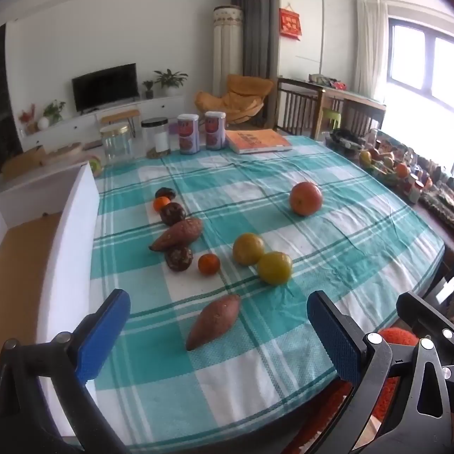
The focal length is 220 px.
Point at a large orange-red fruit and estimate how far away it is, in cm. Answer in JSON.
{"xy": [306, 199], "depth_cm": 39.3}
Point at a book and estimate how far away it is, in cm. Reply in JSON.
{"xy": [244, 142], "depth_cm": 66.2}
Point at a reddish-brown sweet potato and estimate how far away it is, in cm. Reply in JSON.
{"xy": [218, 316], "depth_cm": 23.5}
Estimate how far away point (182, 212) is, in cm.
39.6
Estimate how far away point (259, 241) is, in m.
0.311
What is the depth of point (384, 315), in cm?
24.7
